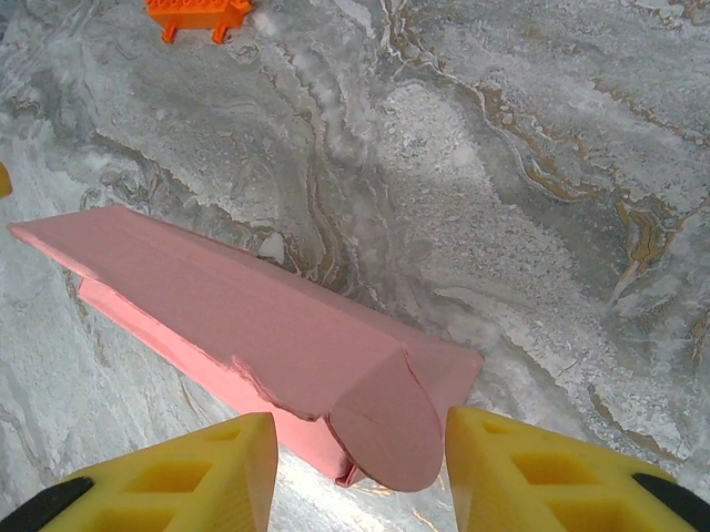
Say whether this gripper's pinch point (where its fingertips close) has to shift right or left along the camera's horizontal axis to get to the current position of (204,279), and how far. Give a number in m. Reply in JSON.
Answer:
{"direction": "left", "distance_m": 0.052}

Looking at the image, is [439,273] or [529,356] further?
[439,273]

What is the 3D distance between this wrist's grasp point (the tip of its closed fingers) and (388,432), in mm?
15

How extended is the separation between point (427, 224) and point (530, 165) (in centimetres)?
5.9

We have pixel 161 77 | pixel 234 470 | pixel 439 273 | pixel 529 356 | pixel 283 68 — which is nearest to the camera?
pixel 234 470

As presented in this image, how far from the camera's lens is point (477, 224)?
22.0cm

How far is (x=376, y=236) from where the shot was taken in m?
0.24

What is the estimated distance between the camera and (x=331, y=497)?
0.22m

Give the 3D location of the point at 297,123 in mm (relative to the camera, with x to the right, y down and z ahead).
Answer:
(-39, -95, 289)

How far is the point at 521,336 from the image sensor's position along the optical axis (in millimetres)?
200

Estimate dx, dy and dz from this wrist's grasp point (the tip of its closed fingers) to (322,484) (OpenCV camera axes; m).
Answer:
(-0.019, 0.080, 0.134)

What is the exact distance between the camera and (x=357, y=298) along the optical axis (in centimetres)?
24.1

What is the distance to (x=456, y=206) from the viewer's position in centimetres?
22.7

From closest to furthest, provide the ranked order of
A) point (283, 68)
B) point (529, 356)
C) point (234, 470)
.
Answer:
1. point (234, 470)
2. point (529, 356)
3. point (283, 68)

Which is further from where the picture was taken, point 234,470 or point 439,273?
point 439,273

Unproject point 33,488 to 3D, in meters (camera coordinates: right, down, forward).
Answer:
(-0.247, 0.170, 0.329)

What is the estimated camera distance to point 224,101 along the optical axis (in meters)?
0.33

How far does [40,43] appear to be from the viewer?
0.49 meters

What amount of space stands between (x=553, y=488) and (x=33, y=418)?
41.8 centimetres

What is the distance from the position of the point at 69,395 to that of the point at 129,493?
34.0 cm

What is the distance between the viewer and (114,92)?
0.40 m

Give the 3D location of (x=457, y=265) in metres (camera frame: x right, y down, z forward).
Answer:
(0.051, -0.001, 0.220)

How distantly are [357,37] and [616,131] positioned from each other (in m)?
0.17

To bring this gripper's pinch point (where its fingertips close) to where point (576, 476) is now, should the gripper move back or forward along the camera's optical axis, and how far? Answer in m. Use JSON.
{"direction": "back", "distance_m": 0.025}

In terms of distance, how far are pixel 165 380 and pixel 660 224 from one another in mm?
298

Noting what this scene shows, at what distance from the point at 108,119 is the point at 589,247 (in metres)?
0.41
